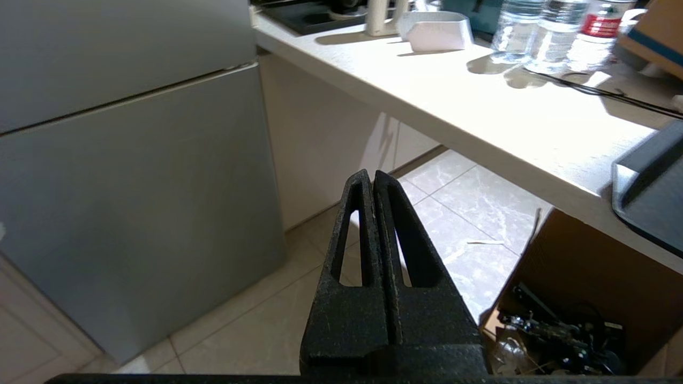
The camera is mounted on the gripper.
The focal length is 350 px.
1. What's the spatial distance between pixel 85,243 and pixel 202,291 (cm)? Just the number.
40.3
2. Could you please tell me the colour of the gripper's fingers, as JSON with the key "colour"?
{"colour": "black"}
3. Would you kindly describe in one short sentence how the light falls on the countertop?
Bright light falls on the countertop, and the objects on it cast shadows.
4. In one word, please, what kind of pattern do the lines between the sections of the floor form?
Grid
5. Along the viewing direction, how far away is the tiled floor at 459,213 (cm)? Just the number.
154.1
6. The counter at 481,106 and the cardboard box at 565,277: distance (cm)? Just the number.
86.2
